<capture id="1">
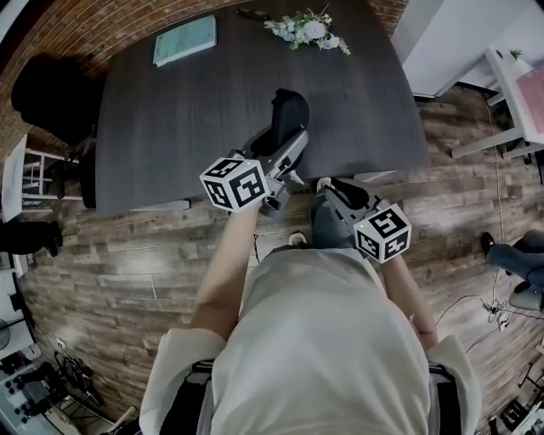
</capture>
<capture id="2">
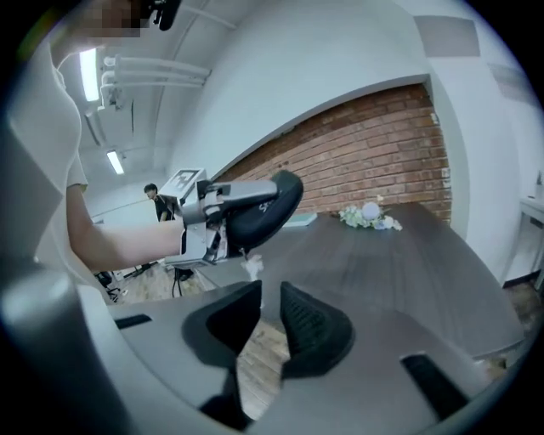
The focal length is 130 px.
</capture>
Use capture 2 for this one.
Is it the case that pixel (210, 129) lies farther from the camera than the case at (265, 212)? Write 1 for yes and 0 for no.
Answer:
1
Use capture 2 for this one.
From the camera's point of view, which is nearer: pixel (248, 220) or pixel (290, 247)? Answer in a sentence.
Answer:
Pixel (248, 220) is closer to the camera.
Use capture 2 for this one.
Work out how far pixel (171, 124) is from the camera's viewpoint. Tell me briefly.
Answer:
2021mm or so.
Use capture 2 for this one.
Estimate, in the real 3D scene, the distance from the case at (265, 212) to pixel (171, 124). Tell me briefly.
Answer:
~3575mm
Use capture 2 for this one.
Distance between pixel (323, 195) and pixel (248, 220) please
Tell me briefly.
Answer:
Best guess: 819mm.
